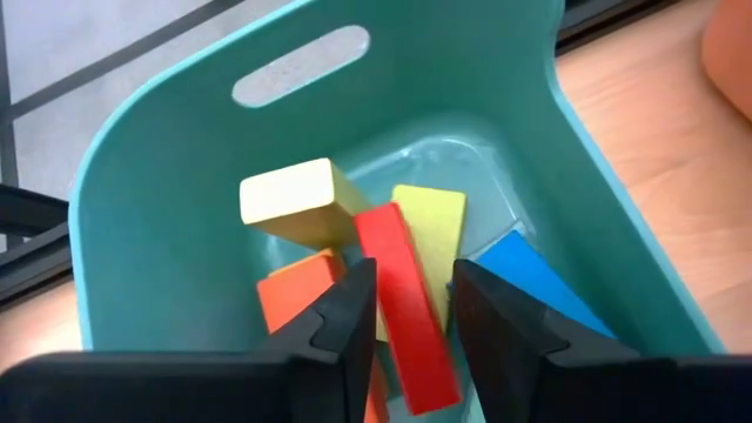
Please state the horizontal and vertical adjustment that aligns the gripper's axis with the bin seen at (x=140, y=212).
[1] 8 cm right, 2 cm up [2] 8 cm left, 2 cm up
2
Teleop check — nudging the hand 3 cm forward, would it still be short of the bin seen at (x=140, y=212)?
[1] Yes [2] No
2
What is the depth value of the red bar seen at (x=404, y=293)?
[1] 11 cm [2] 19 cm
1
